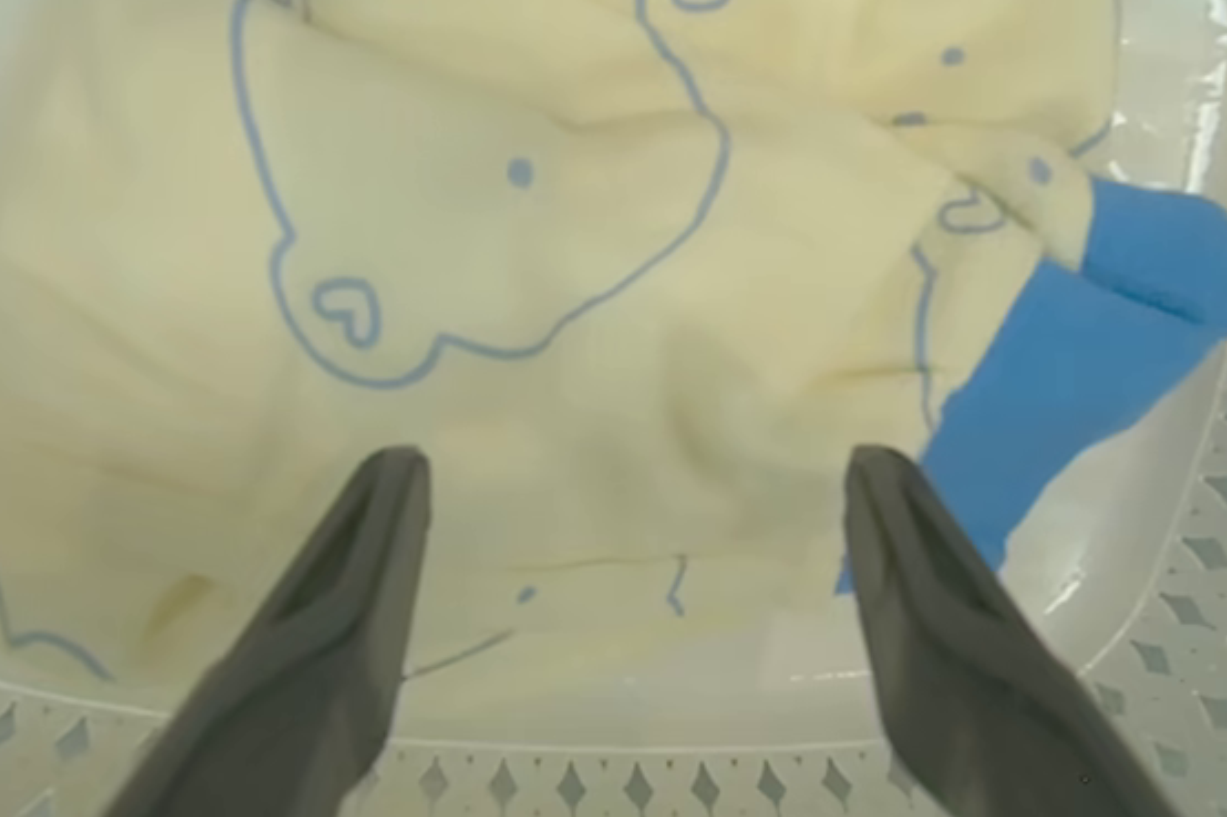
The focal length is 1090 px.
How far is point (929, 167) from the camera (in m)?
0.13
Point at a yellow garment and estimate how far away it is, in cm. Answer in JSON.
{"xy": [574, 38], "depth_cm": 12.7}
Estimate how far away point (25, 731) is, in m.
0.17
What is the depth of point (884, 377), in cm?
13.3
